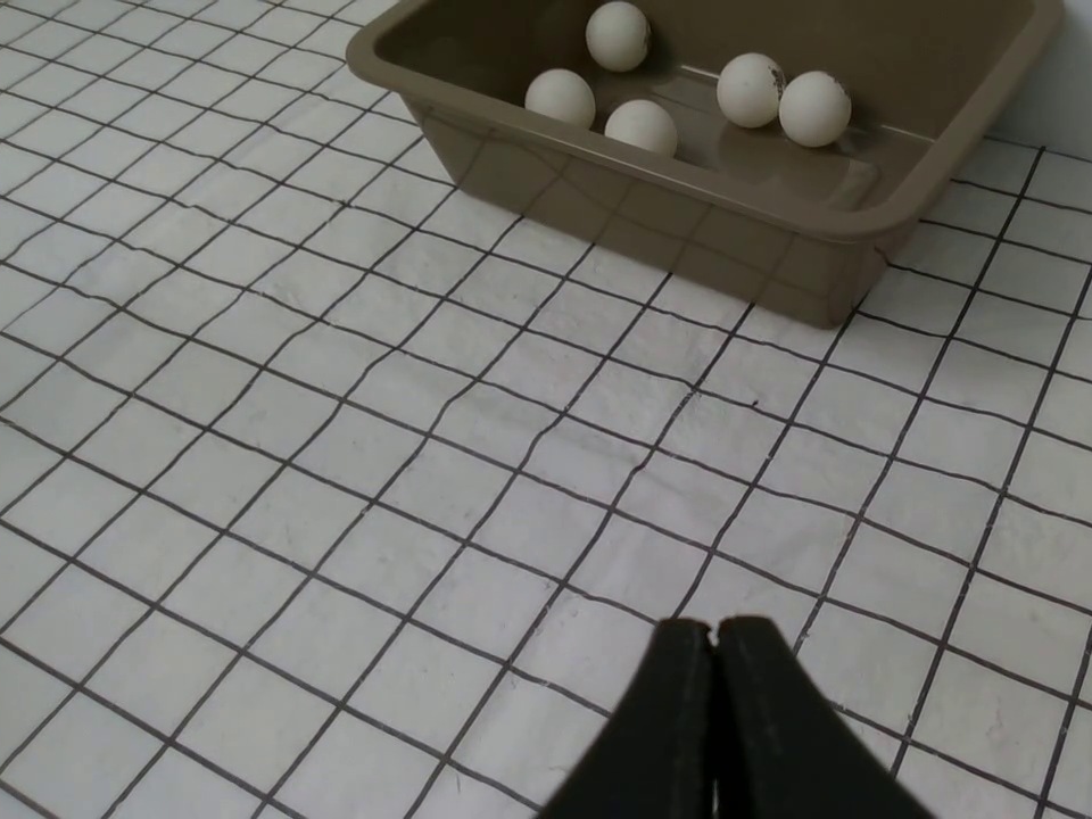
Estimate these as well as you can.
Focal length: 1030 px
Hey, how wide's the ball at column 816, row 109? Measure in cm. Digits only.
3.9
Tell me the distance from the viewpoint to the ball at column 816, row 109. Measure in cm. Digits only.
58.2
